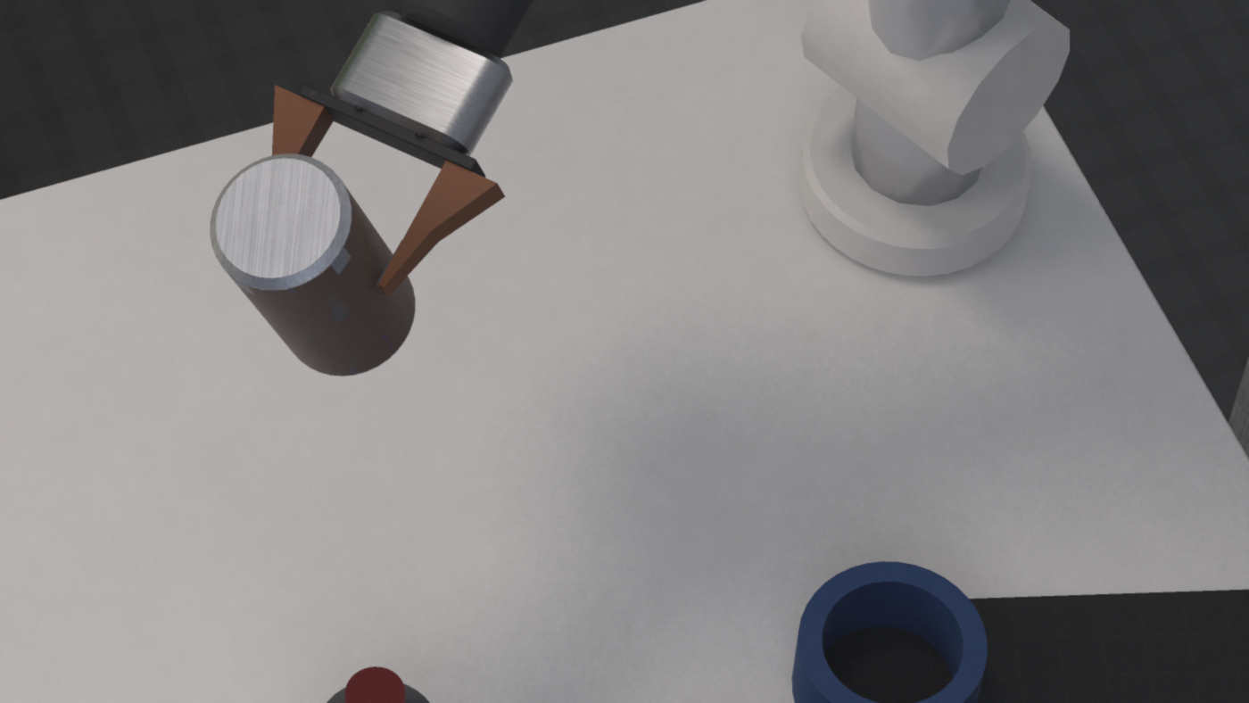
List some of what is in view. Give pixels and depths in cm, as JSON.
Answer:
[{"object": "can", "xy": [310, 264], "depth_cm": 156.7}]

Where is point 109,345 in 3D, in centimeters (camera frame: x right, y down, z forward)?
(-29.8, -0.3, 203.9)

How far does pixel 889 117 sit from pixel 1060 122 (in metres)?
1.246

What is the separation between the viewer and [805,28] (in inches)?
78.96

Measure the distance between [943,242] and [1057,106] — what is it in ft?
3.932

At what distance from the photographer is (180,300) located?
2.059 metres

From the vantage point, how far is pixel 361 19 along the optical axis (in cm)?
326.2

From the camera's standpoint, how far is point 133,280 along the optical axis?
2066mm

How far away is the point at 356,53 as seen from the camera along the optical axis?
5.437 feet

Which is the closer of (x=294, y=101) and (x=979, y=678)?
(x=294, y=101)

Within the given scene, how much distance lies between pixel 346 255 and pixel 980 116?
51.7 centimetres

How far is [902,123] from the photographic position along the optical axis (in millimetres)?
1990

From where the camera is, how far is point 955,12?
192.0 cm

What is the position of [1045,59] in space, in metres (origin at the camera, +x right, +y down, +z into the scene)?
(0.238, -0.165, 1.992)

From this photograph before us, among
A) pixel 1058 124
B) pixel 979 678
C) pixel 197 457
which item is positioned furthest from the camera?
pixel 1058 124

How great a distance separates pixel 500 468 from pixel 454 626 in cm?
10.6

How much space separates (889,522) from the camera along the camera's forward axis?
1987 millimetres

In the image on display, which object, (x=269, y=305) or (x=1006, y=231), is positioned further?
(x=1006, y=231)
